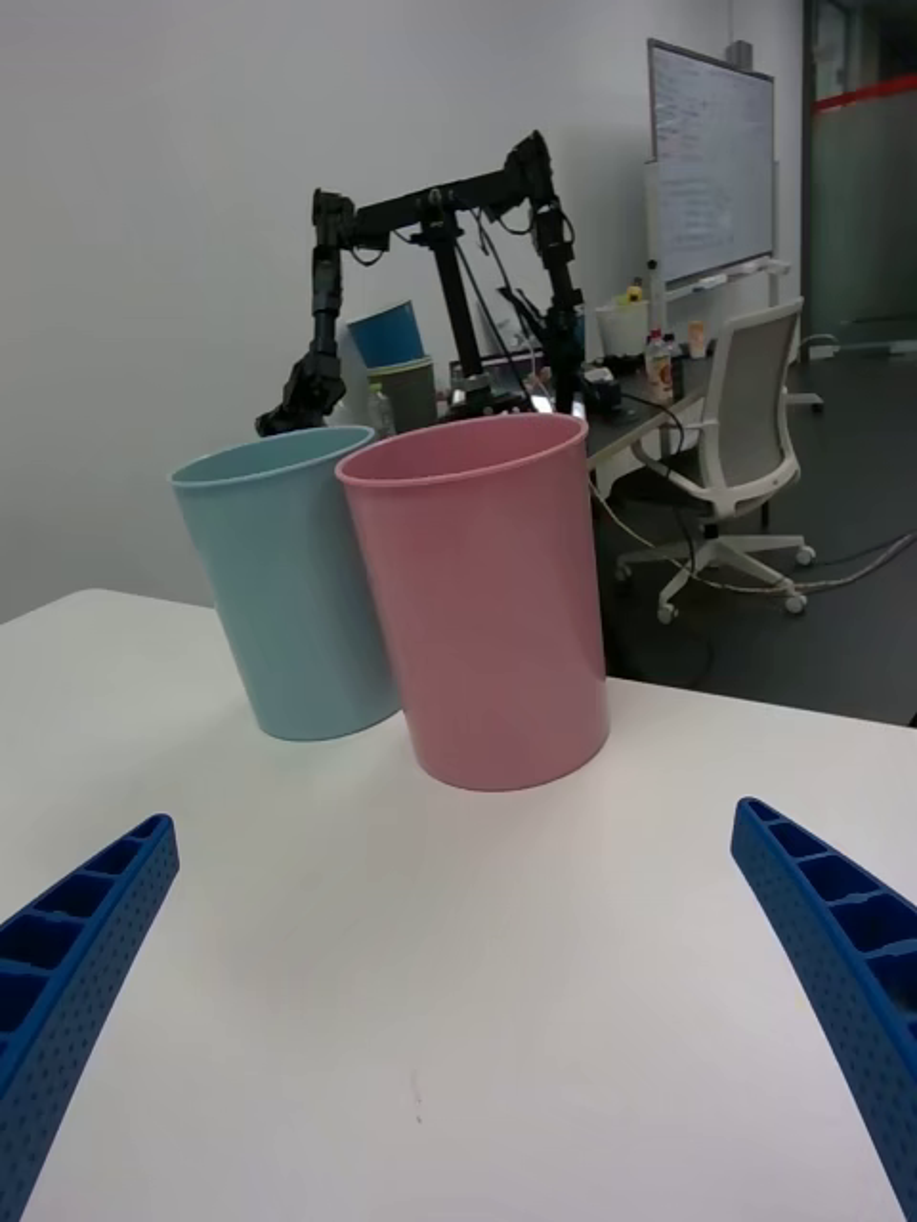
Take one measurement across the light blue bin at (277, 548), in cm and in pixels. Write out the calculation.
True size: about 26.8 cm
Opposite edges: (267, 440), (354, 730)
Size in the image = sqrt((354 - 267)^2 + (730 - 440)^2) = 303 px
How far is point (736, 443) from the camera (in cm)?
234.7
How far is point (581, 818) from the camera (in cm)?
47.2
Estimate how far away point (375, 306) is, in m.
2.255
